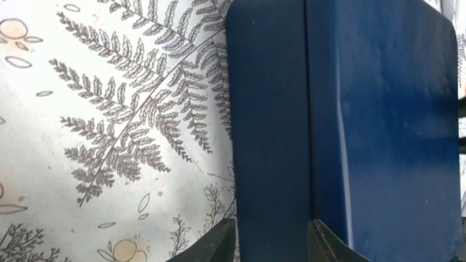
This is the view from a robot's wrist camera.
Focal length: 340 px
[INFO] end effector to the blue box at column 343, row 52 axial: 5.4 cm.
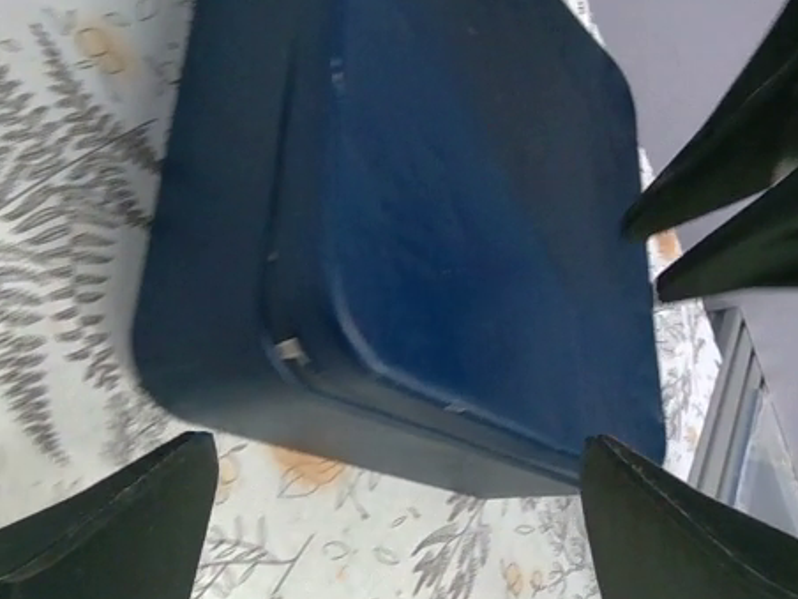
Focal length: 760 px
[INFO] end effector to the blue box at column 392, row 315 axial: 3.7 cm.
